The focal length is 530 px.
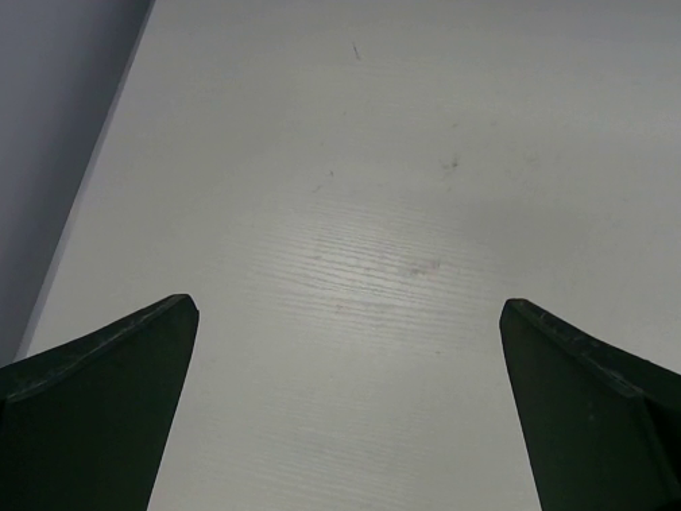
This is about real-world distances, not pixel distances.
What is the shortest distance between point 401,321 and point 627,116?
24.2 centimetres

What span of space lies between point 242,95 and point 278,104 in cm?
3.3

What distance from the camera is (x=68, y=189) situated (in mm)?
459

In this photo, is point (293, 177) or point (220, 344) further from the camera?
point (293, 177)

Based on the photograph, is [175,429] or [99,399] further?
[175,429]

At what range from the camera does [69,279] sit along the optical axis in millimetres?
409

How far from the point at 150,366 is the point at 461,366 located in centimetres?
26.9

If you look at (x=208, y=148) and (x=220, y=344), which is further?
(x=208, y=148)

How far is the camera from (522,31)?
434 millimetres

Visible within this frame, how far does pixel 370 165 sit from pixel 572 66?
0.187m

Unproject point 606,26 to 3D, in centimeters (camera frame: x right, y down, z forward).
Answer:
(22.4, -19.3, 42.7)

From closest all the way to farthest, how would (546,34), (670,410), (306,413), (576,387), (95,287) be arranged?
(670,410) → (576,387) → (306,413) → (95,287) → (546,34)

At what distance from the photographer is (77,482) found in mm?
93

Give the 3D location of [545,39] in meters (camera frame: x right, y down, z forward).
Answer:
(0.172, -0.181, 0.429)

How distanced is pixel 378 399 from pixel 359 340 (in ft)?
0.138

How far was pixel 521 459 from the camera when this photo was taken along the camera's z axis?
1.093ft

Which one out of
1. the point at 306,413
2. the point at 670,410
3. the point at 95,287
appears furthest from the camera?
the point at 95,287

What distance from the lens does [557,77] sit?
1.365 ft

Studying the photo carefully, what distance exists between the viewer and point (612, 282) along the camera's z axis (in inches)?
14.21

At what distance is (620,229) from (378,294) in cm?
18.3

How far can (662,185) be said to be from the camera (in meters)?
0.379

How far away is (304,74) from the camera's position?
44.3cm

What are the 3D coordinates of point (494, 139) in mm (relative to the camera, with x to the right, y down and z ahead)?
(120, -91, 406)
